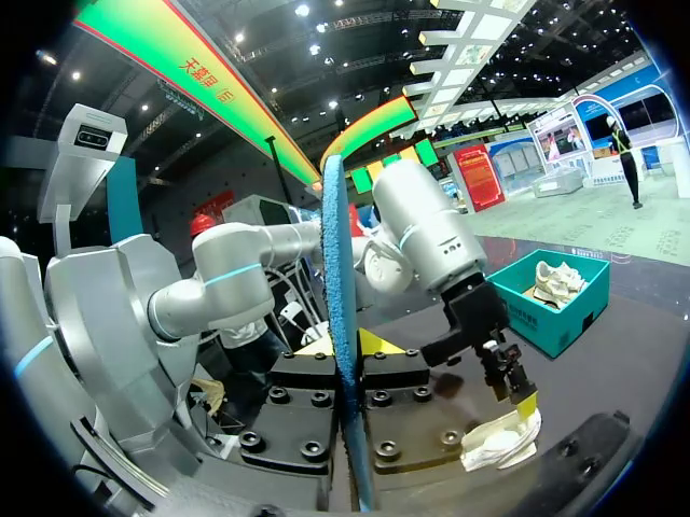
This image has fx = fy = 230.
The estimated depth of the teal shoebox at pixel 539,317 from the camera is 40 centimetres.
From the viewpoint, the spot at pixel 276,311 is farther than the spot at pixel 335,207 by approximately 200 centimetres.
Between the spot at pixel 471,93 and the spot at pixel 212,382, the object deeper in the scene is the spot at pixel 471,93.
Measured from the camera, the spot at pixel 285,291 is 238 centimetres away.
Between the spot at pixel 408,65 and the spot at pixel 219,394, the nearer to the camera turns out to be the spot at pixel 219,394.
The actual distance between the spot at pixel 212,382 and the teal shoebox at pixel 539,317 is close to 221 centimetres.
